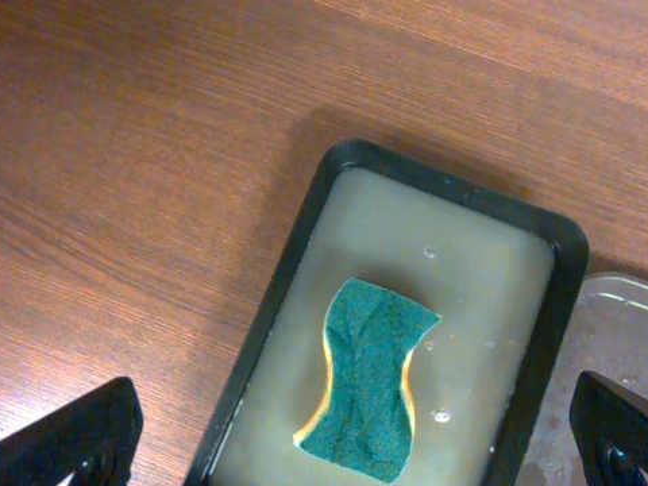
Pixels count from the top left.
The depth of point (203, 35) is 0.370 m.
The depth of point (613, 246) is 0.310 m.
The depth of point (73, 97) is 0.368 m.
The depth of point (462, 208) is 0.319 m.
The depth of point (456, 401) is 0.298 m.
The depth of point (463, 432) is 0.294 m.
